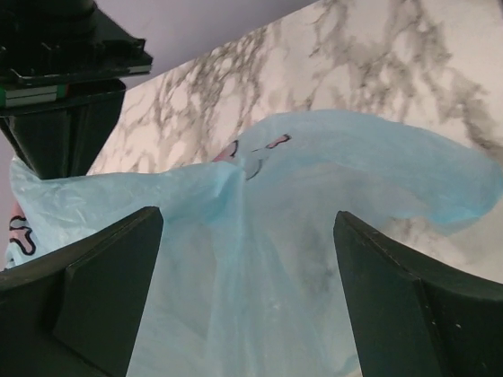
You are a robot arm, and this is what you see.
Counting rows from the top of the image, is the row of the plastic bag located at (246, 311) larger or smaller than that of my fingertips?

larger

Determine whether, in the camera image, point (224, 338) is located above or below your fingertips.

below

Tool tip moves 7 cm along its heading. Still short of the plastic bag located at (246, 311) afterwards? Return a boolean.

false

